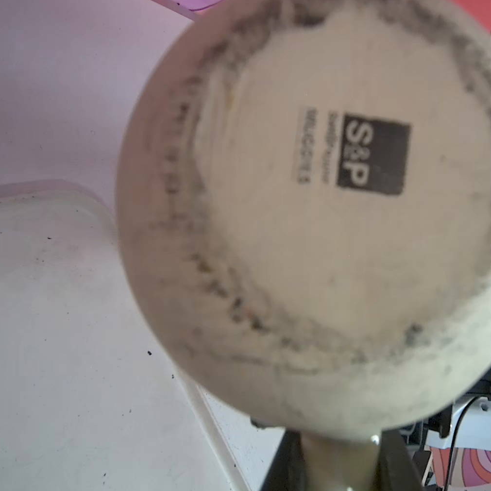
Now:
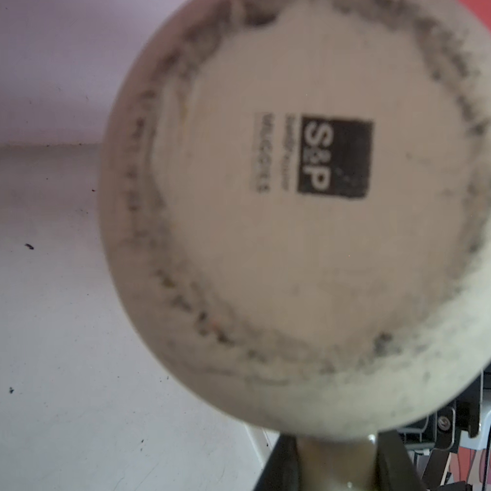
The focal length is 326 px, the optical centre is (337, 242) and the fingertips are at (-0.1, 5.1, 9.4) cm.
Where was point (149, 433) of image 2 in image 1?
[112, 466]
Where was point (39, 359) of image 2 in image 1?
out of view
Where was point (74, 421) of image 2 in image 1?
[35, 463]
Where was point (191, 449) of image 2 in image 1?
[156, 477]
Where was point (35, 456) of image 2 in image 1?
out of view
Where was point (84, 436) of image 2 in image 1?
[45, 476]
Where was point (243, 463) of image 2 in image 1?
[211, 484]
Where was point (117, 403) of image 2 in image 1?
[78, 441]
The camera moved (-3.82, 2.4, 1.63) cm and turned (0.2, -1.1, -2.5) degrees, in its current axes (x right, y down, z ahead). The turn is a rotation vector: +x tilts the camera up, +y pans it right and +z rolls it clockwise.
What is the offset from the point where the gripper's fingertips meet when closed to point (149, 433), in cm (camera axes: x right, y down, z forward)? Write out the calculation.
In image 1: (112, 466)
Lens distortion: small
Corrected for the turn = (112, 466) rotated by (-0.2, 1.1, 2.5) degrees = (111, 455)
Disparity in x = 111 − 149 = -38 px
Pixels from centre = 111 − 337 = -226 px
Depth = (focal length × move right − pixels from centre × move ahead) ÷ disparity = (326 × (-3.82) − (-226) × 1.63) ÷ (-38) = (-1245.32 − (-368.38)) ÷ (-38) = -876.94 ÷ (-38) = 23.1 cm
Right of the camera ≈ -13.3 cm
Down from the camera ≈ 12.7 cm
From the fingertips = (right, down, depth) − fingertips = (-13.3, 12.7, 23.1) − (-0.1, 5.1, 9.4) = (-13.2, 7.6, 13.7) cm
Between the fingers? no
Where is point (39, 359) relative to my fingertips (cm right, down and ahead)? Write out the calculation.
In image 1: out of view, so can't triangulate
Estimated depth ≈ 19.1 cm
Right of the camera ≈ -17.6 cm
Down from the camera ≈ 6.5 cm
From the fingertips = (right, down, depth) − fingertips = (-17.6, 6.5, 19.1) − (-0.1, 5.1, 9.4) = (-17.5, 1.4, 9.7) cm
Between the fingers? no
